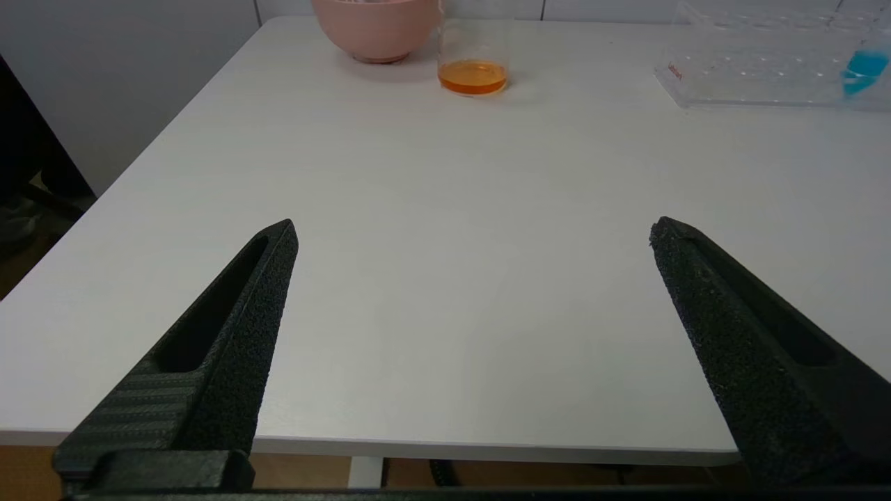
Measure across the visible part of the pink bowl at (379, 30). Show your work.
Physical span ≈ 11.5 cm
Edges: (324, 31), (430, 31)
Span in the image = 430 − 324 = 106 px
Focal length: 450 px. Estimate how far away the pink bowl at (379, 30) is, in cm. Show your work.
Distance = focal length × physical span / span in the image = 450 × 11.5 / 106 = 48.8 cm
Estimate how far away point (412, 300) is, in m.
0.27
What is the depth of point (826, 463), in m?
0.06
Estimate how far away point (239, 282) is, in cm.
9.6
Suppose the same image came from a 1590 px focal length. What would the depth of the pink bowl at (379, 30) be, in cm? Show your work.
Distance = focal length × physical span / span in the image = 1590 × 11.5 / 106 = 172.5 cm
